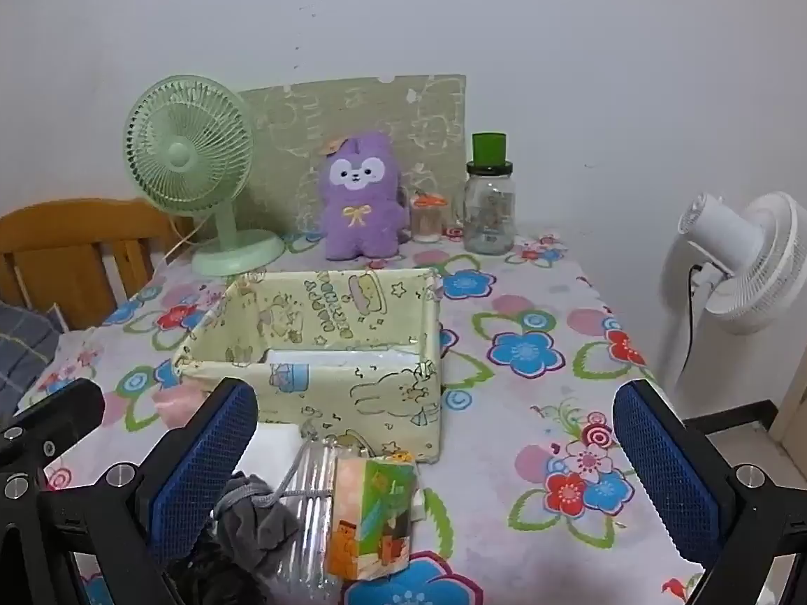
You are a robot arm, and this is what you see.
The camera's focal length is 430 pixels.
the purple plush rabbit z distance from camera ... 66 cm
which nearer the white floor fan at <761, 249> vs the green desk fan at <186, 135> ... the green desk fan
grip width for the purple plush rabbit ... 12 cm
